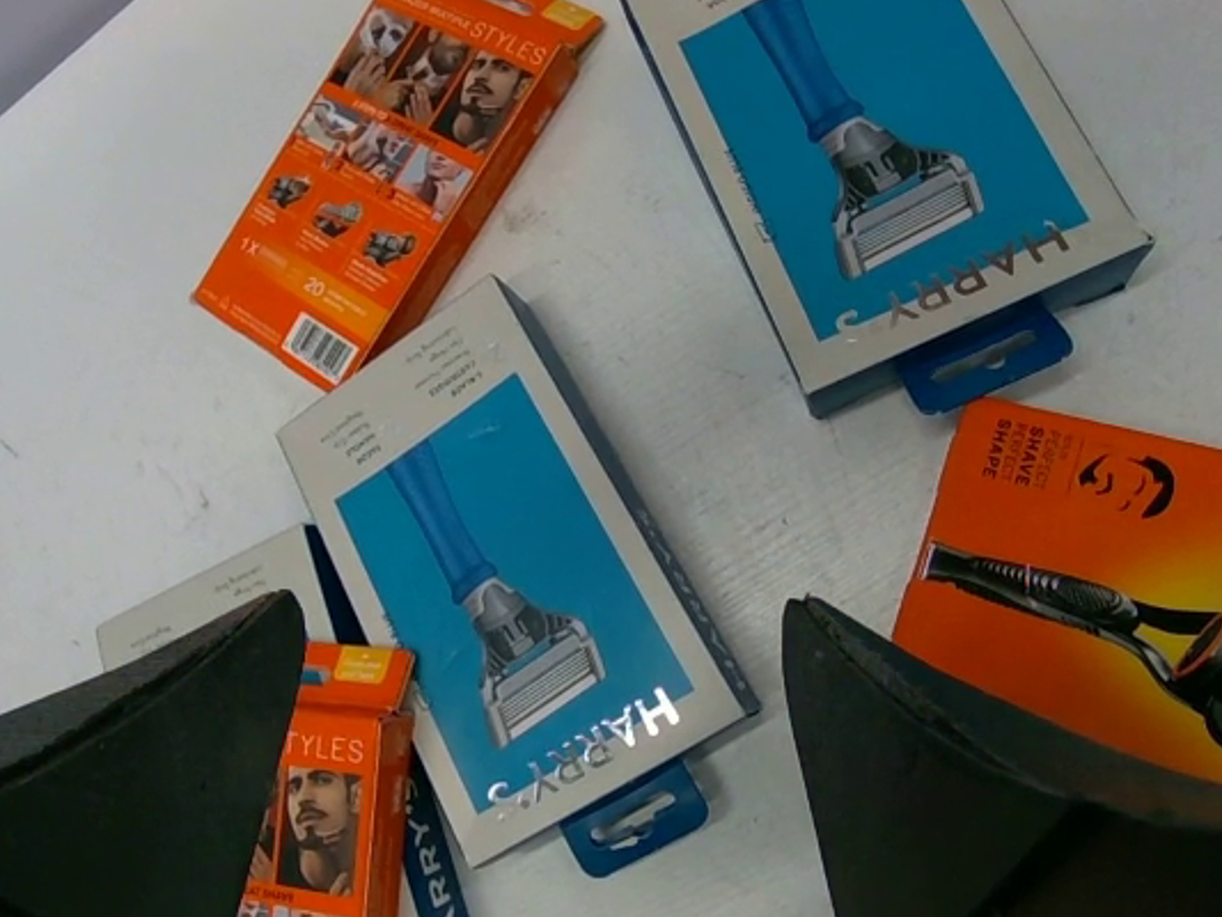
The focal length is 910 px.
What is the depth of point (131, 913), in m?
0.092
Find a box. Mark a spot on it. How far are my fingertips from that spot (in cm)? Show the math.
Where the fingertips would meet: pixel (544, 611), depth ~ 14.9 cm
Box: pixel (879, 239), depth ~ 29.9 cm
Ahead = object depth - fingertip depth = 29.9 - 14.9 = 15.0 cm
Right of the fingertips ~ 10.6 cm
Down from the fingertips ~ -10.6 cm
Distance = sqrt(ahead**2 + right**2 + down**2) = sqrt(15.0**2 + 10.6**2 + (-10.6)**2) = 21.2 cm
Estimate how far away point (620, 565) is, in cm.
31.0
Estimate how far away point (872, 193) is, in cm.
30.3
